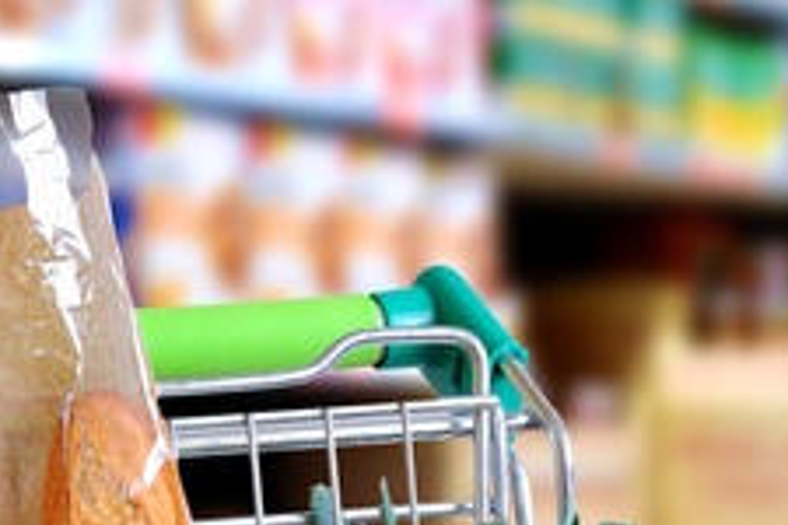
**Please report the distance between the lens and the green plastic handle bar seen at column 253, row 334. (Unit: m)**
1.736 meters

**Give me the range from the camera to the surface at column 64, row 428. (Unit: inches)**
64.0 inches

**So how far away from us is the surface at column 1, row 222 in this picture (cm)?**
165.2 centimeters

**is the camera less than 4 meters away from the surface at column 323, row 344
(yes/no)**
yes

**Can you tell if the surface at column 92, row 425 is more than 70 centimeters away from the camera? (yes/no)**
yes

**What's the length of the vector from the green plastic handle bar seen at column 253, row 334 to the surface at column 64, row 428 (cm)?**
14.3 centimeters

